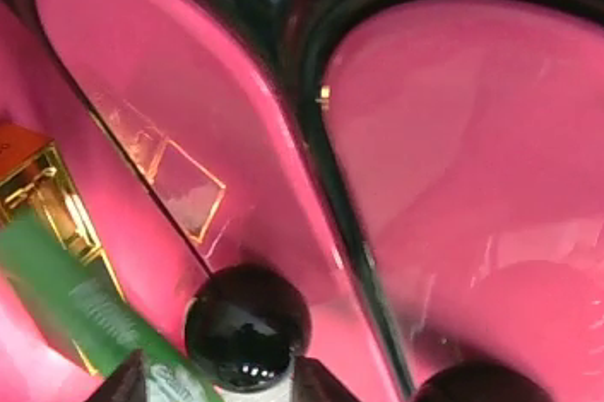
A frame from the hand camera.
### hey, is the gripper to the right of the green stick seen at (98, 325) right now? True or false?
True.

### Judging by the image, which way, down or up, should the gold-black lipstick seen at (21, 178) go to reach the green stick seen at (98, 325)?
Down.

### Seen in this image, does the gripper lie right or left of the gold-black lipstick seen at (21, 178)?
Right.

